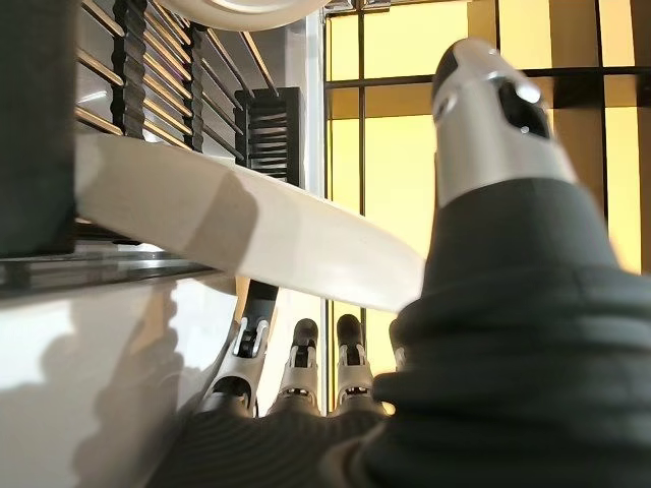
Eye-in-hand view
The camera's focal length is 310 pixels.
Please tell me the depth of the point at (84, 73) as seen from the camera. ~0.188 metres
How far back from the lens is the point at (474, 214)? ~0.057 metres
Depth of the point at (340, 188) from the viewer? ~0.577 metres
